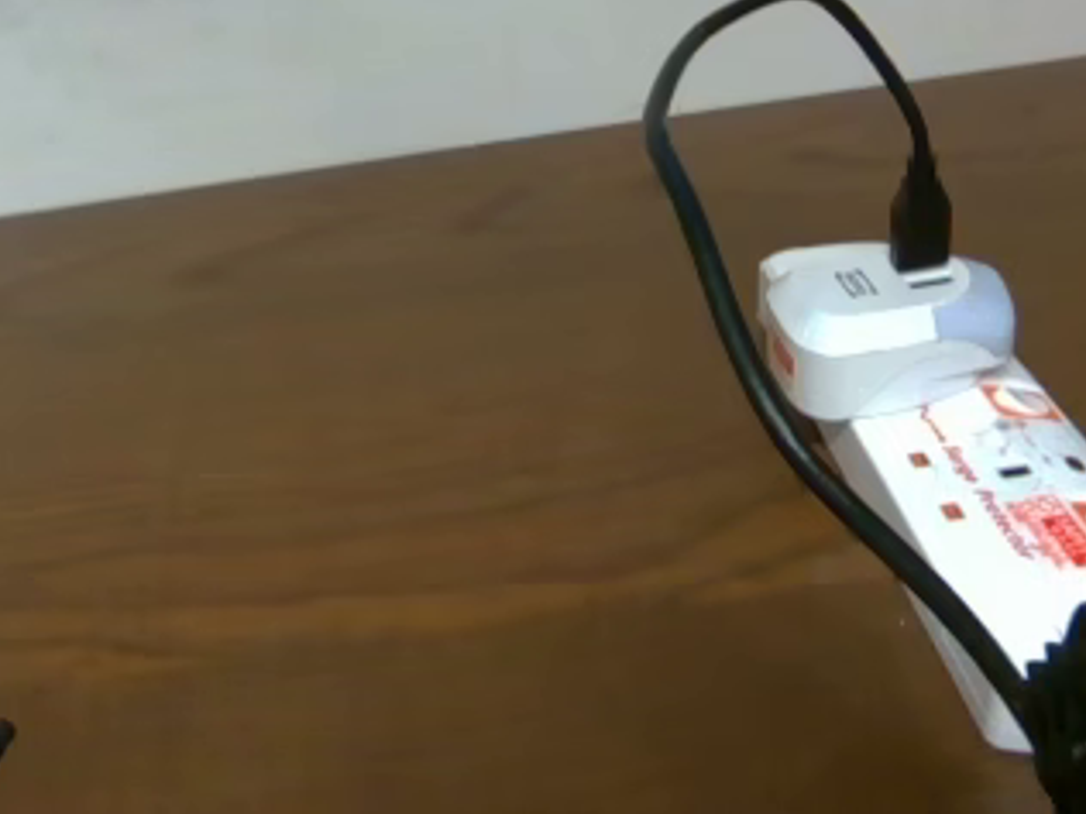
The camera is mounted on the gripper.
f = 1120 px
Query: For the white adapter at pixel 881,338, is its width over 8 centimeters?
Result: no
Query: Work out how long the white adapter at pixel 881,338 is.
Result: 7.3 centimeters
